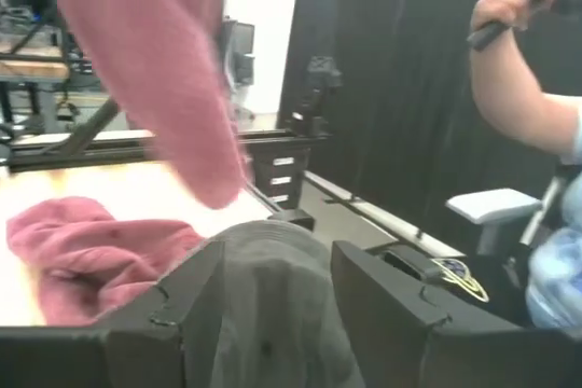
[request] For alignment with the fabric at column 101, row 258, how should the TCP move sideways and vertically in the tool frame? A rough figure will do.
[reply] left: 12 centimeters and down: 7 centimeters
